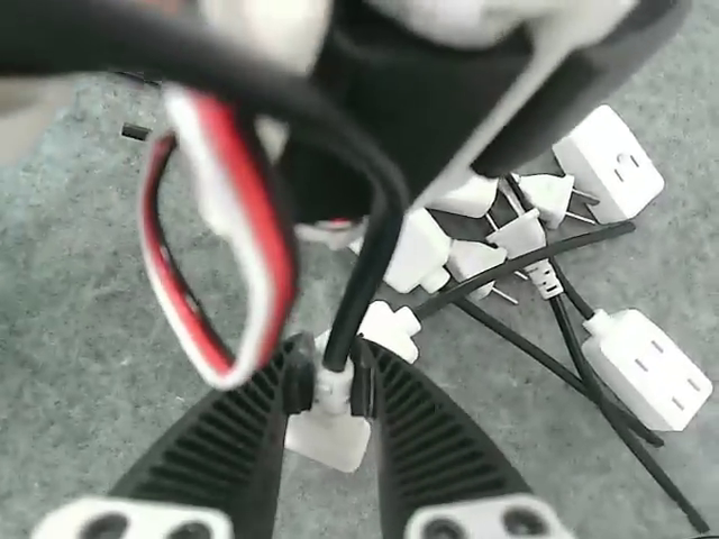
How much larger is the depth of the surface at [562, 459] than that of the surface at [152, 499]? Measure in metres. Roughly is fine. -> 0.15 m.
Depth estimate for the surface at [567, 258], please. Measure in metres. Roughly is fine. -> 0.24 m.
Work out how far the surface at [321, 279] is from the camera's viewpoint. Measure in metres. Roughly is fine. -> 0.22 m.
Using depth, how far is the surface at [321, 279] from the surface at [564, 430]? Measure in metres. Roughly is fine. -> 0.13 m.
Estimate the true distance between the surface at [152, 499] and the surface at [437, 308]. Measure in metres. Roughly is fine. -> 0.16 m.
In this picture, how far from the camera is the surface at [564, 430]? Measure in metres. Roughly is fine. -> 0.23 m.
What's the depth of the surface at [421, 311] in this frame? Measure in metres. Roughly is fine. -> 0.22 m.
